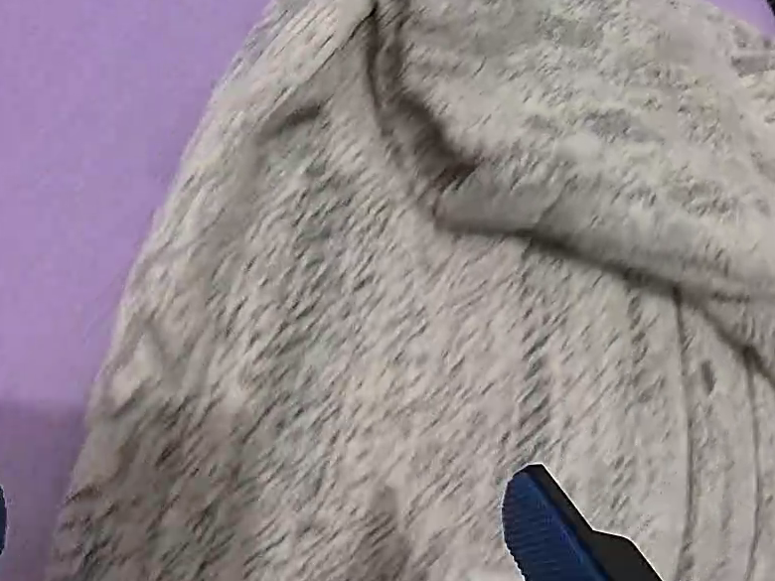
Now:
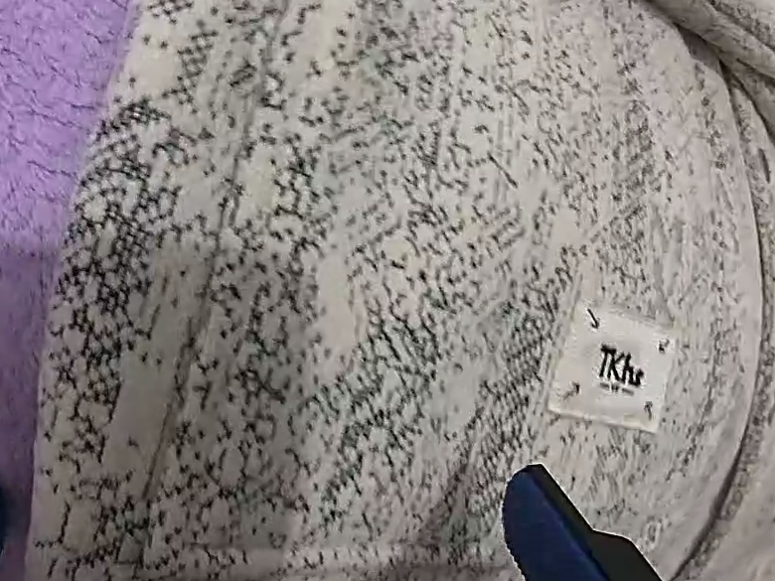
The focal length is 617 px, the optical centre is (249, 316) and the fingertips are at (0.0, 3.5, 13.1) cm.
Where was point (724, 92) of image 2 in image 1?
[668, 315]
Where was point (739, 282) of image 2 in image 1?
[651, 508]
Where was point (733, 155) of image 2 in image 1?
[664, 384]
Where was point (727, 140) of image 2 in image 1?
[658, 371]
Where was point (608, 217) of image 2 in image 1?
[485, 500]
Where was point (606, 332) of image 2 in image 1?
out of view
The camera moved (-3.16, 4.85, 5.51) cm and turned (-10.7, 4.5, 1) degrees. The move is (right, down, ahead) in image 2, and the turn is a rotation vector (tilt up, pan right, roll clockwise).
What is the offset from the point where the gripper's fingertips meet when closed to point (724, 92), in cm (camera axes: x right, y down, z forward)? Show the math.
In image 1: (668, 315)
Lens distortion: too large to triangulate
Depth by eye ≈ 19.5 cm
Right of the camera ≈ 20.7 cm
Down from the camera ≈ -9.7 cm
Offset = (right, down, depth) - fingertips = (20.7, -9.7, 19.5) - (0.0, 3.5, 13.1) = (20.7, -13.2, 6.4) cm
Between the fingers? no
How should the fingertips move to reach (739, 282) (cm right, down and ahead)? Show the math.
In image 1: (651, 508)
Lens distortion: too large to triangulate
Depth by eye ≈ 17.4 cm
Right of the camera ≈ 18.1 cm
Down from the camera ≈ -1.3 cm
Offset = (right, down, depth) - fingertips = (18.1, -1.3, 17.4) - (0.0, 3.5, 13.1) = (18.1, -4.8, 4.3) cm
Between the fingers? no
